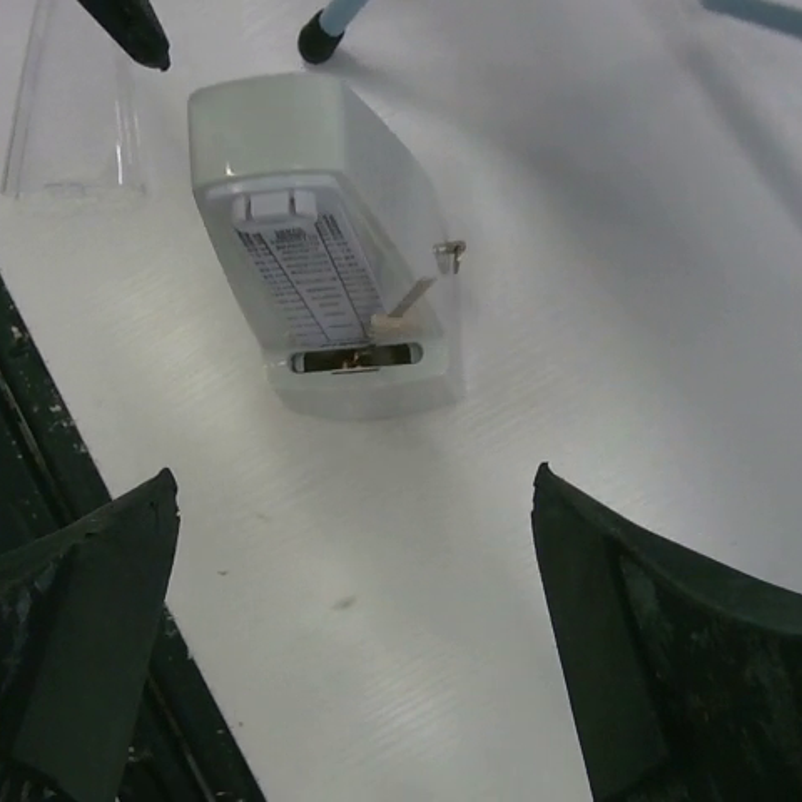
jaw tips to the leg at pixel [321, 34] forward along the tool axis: 27.7 cm
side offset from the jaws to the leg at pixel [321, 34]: left: 2.2 cm
